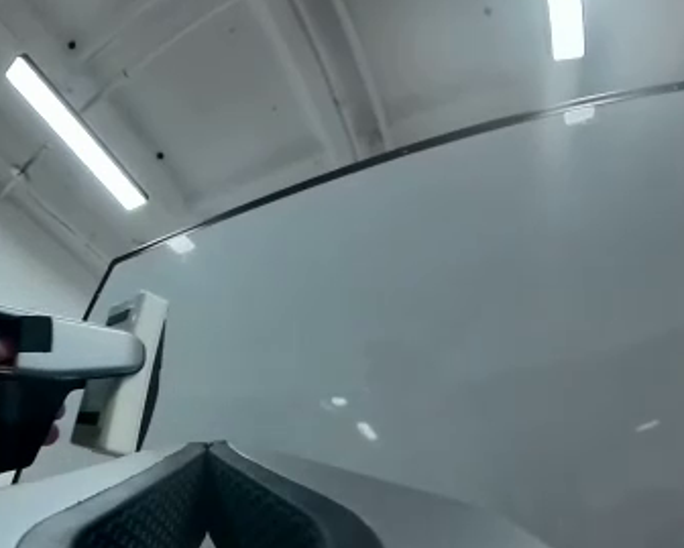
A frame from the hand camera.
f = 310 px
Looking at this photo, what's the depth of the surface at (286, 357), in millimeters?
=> Around 300 millimeters.
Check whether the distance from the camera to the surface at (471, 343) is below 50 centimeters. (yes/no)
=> Yes.
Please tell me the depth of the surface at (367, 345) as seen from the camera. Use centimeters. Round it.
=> Around 29 centimeters.
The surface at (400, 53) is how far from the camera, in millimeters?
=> Around 2023 millimeters.
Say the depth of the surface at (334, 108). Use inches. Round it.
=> Around 82 inches.
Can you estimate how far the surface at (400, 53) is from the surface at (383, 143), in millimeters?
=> Around 657 millimeters.
